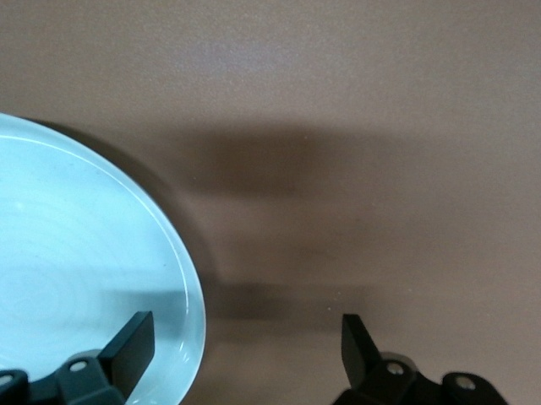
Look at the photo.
For the TCP to aim directly at the plate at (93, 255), the required in-plane correction is 3.0 inches left and 1.4 inches up.
